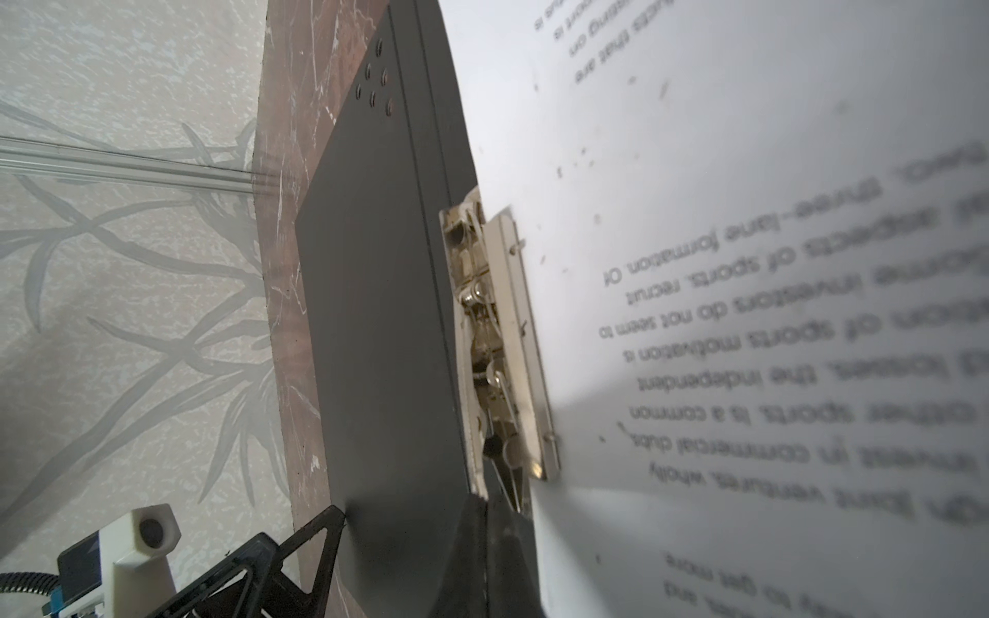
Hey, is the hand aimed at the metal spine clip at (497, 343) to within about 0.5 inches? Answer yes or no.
No.
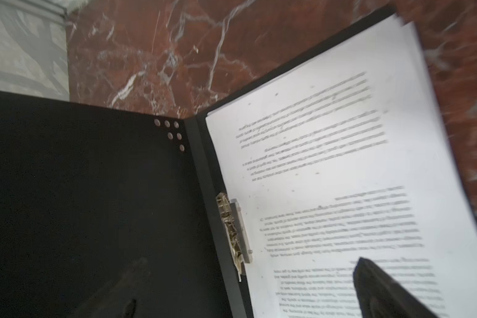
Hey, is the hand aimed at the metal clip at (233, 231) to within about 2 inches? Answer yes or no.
No.
